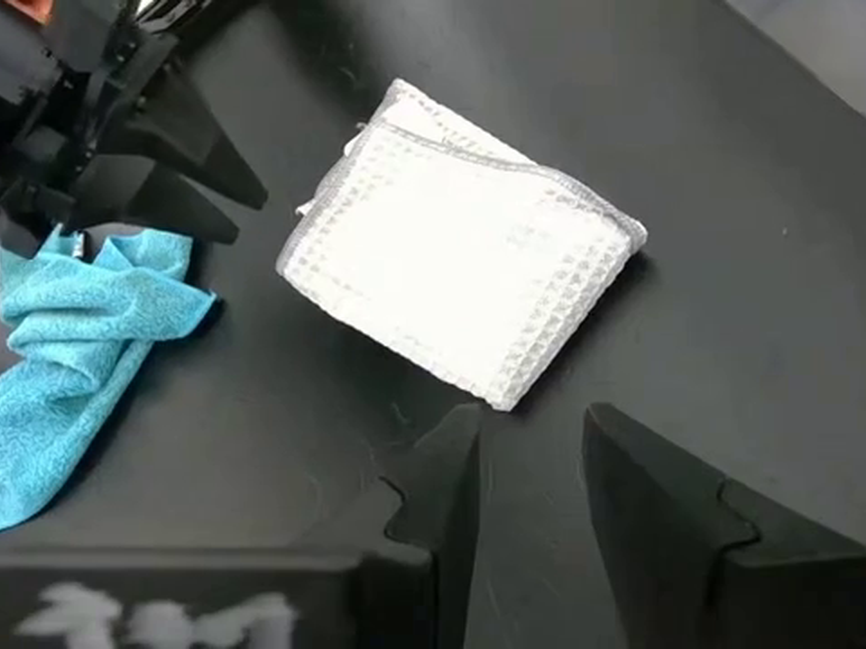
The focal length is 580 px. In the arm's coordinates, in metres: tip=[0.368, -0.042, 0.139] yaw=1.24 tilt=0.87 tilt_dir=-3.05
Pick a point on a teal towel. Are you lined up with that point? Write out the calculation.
Teal towel: pixel (87, 312)
Spot straight below the gripper: (660, 509)
Offset right in the picture ≈ -0.338 m
Offset up in the picture ≈ 0.130 m
Picture right, in the arm's axes = (cos(yaw), sin(yaw)) = (cos(1.24), sin(1.24)) = (0.325, 0.946)
Picture up, in the arm's axes = (-sin(yaw), cos(yaw)) = (-0.946, 0.325)
Move = offset right * picture right + offset up * picture up = -0.338 * (0.325, 0.946) + 0.130 * (-0.946, 0.325) = (-0.233, -0.277) m
Goal = tip + move = (0.368, -0.042) + (-0.233, -0.277) = (0.135, -0.319) m
Length of the move = sqrt((-0.233)^2 + (-0.277)^2) = 0.362 m
Lined up (within 0.02 m)? 0.362 >= 0.02, so no
